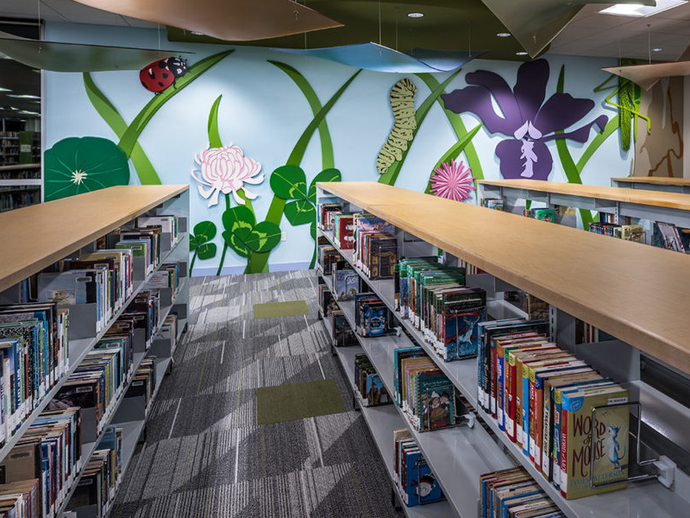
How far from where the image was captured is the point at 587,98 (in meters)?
8.39

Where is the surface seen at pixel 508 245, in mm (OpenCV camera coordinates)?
(525, -43, 1759)

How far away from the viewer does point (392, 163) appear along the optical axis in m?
7.81

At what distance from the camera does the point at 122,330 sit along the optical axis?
2965mm

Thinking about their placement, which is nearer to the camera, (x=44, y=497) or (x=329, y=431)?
(x=44, y=497)

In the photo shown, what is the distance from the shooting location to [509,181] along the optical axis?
6.69m

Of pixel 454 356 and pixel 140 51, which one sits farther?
pixel 140 51

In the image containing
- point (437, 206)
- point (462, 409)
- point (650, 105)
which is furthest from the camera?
point (650, 105)

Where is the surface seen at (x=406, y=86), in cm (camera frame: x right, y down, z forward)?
(86, -239, 769)

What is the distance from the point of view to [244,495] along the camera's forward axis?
2.58m

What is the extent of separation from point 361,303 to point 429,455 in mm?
1394

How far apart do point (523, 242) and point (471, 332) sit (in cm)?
35

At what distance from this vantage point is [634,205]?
4.75 meters

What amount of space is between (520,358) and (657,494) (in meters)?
0.39

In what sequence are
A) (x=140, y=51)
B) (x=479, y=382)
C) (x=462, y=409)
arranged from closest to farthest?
1. (x=479, y=382)
2. (x=462, y=409)
3. (x=140, y=51)

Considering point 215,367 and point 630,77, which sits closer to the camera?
point 215,367

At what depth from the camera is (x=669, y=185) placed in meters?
6.57

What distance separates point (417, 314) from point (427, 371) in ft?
0.72

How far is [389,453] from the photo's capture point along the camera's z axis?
2580 mm

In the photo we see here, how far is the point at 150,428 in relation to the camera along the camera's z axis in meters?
3.26

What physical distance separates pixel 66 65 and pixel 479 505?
4744mm

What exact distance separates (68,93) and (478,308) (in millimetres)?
6493

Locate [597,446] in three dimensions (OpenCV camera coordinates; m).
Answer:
(0.53, 0.39, 1.13)
